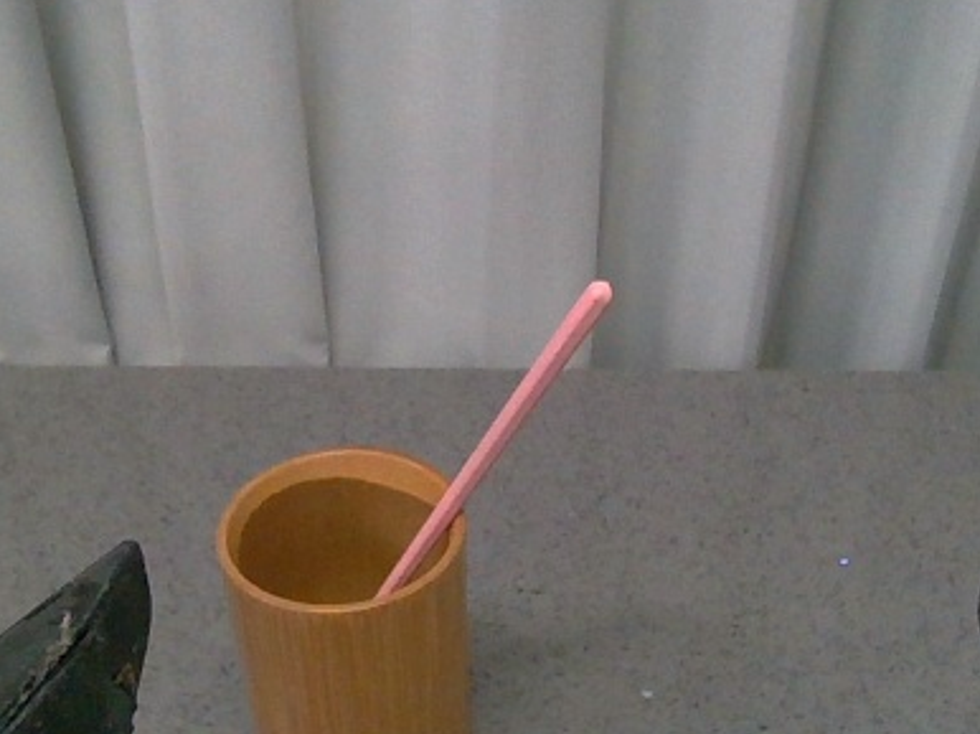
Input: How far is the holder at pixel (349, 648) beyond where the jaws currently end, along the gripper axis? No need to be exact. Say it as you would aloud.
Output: Fourteen centimetres
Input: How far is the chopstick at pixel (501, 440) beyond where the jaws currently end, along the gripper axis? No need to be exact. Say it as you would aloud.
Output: Eighteen centimetres
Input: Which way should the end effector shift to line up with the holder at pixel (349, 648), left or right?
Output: Left
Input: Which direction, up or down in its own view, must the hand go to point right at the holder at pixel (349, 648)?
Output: Down
